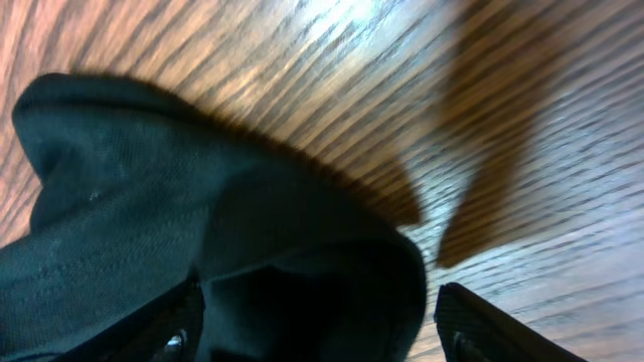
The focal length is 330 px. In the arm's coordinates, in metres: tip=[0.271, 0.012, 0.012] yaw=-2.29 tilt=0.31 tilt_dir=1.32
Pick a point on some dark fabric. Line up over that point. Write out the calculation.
Dark fabric: pixel (173, 204)
Going straight down, the gripper lands at: (329, 268)
Gap right in the picture ≈ -0.051 m
Gap up in the picture ≈ 0.018 m
Picture right, in the arm's axes = (cos(yaw), sin(yaw)) = (cos(-2.29), sin(-2.29)) = (-0.659, -0.752)
Picture up, in the arm's axes = (-sin(yaw), cos(yaw)) = (0.752, -0.659)
Move = gap right × picture right + gap up × picture up = -0.051 × (-0.659, -0.752) + 0.018 × (0.752, -0.659) = (0.047, 0.026) m
Goal = tip + move = (0.271, 0.012) + (0.047, 0.026) = (0.318, 0.038) m
Distance to move = √(0.047² + 0.026²) = 0.054 m
Lined up already (within 0.02 m)? 0.054 ≥ 0.02, so no
